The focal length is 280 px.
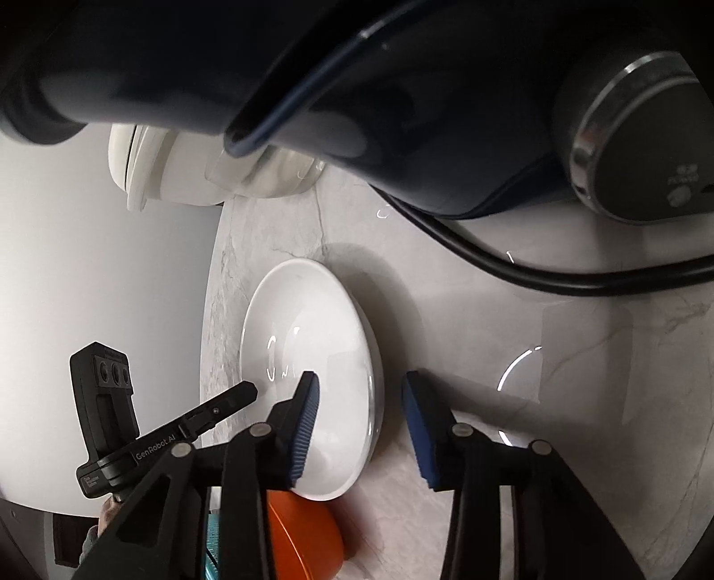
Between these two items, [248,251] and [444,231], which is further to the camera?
[248,251]

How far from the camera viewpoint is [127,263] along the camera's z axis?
1.818ft

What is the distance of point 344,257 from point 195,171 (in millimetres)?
201

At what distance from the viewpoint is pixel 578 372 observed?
0.078m

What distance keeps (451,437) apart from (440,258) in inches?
3.29

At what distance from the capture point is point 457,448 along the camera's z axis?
0.070m

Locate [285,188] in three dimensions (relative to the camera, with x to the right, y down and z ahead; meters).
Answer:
(-0.067, -0.110, 0.228)

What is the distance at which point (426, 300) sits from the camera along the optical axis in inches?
5.20

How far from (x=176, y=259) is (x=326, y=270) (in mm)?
716

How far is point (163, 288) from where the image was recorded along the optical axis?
2.098 ft

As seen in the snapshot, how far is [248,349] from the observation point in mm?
248

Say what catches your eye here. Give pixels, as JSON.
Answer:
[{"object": "black cord", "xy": [511, 268]}]

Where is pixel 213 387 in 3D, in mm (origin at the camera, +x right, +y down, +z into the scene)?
(-236, 131, 391)

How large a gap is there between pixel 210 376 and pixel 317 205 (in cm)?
35.9

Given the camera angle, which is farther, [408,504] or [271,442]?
[408,504]

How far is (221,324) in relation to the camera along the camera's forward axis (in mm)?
368

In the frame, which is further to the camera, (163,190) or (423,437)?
(163,190)

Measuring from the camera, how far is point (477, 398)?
108 mm
